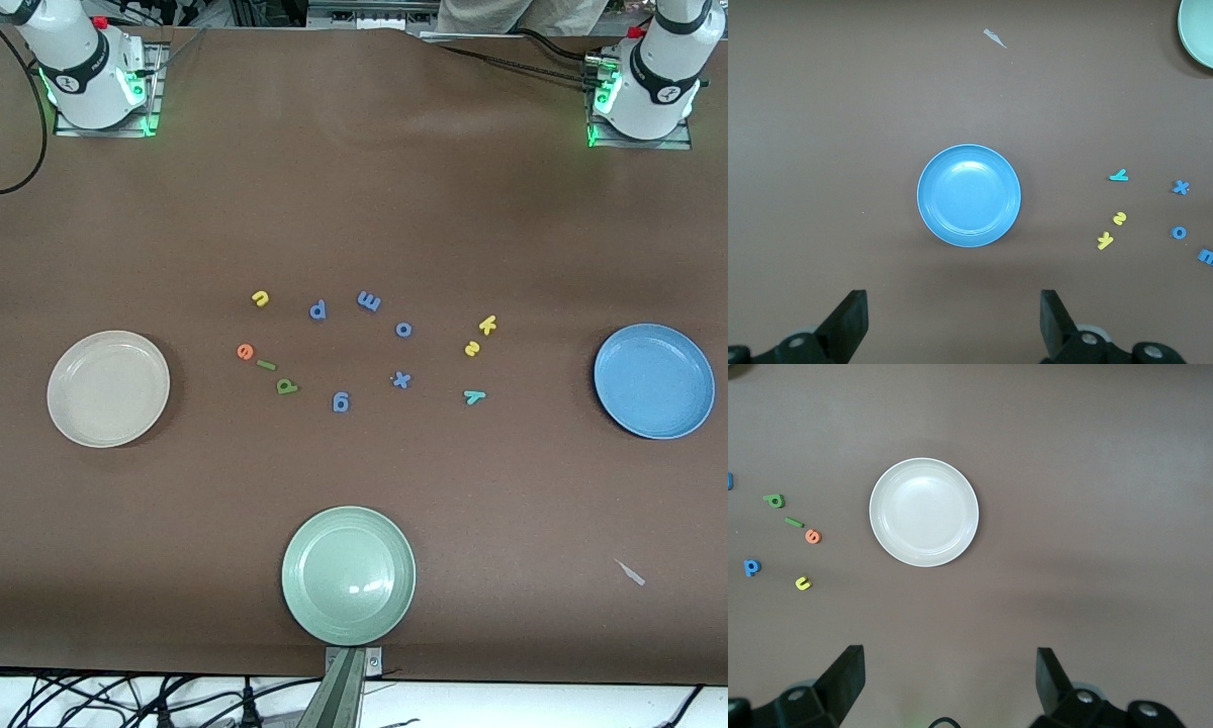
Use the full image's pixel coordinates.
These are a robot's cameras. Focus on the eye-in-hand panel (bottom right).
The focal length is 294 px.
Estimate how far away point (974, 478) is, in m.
0.55
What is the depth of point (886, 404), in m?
0.52
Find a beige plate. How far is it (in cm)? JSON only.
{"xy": [925, 512], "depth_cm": 55.2}
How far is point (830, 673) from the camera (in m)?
0.12
